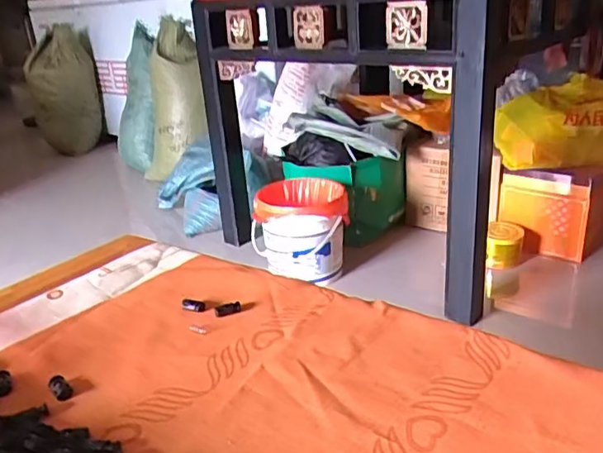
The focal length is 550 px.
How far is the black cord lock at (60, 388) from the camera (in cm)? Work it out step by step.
Opposite edges: (52, 377), (69, 399)
True size ≈ 2.4 cm
Apparent size = √((69 − 52)² + (399 − 377)²) = 28 px
Distance from the camera = focal length × true size / apparent size = 550 × 2.4 / 28 = 47.1 cm
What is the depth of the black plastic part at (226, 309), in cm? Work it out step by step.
Opposite edges: (215, 312), (241, 306)
True size ≈ 2.8 cm
Apparent size = √((241 − 215)² + (312 − 306)²) = 27 px
Distance from the camera = focal length × true size / apparent size = 550 × 2.8 / 27 = 57.0 cm
